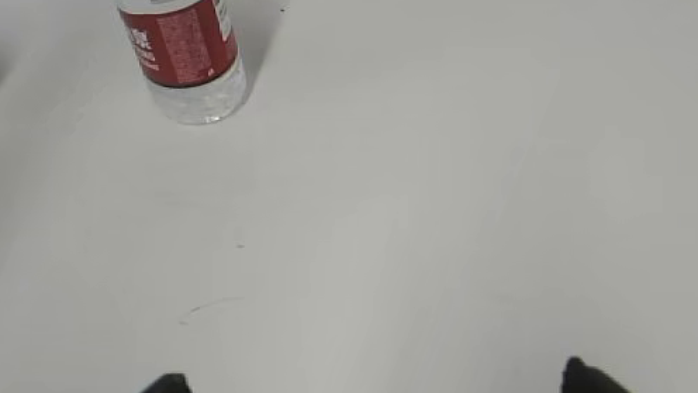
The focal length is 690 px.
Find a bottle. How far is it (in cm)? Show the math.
Position in the image: (185, 35)
Opposite edges: (132, 47), (230, 21)
Size in the image = √((230 - 132)² + (47 - 21)²) = 101 px
Real size ≈ 5.9 cm
Distance = focal length × real size / size in the image = 690 × 5.9 / 101 = 40.3 cm
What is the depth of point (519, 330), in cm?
36.1
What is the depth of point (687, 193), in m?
0.408
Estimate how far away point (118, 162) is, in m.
0.439
